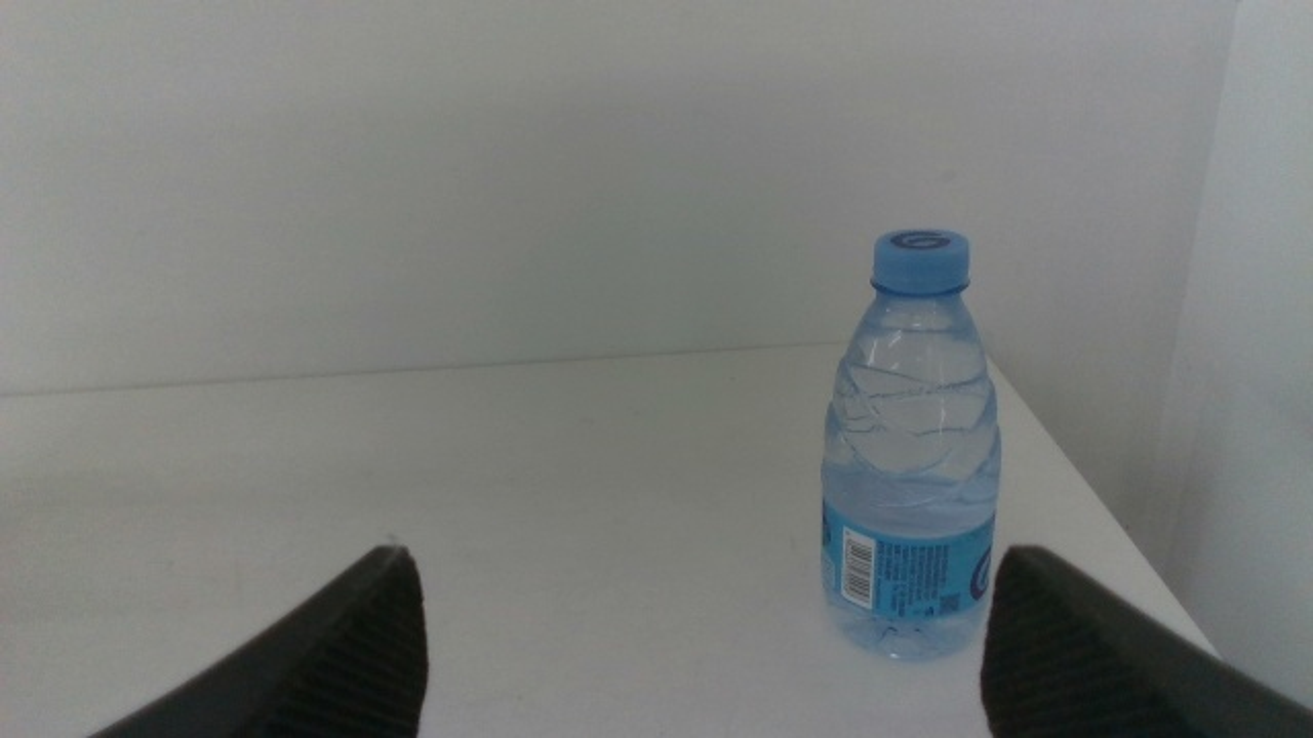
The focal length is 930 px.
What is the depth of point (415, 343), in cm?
64.9
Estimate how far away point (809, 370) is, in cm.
61.4
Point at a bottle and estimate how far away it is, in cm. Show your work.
Position in the image: (913, 447)
Opposite edges: (911, 232), (911, 659)
Size in pixels = 659 - 232 = 427 px
Actual size ≈ 16.5 cm
Distance = focal length · actual size / size in pixels = 930 · 16.5 / 427 = 35.9 cm
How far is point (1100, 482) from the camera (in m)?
0.720
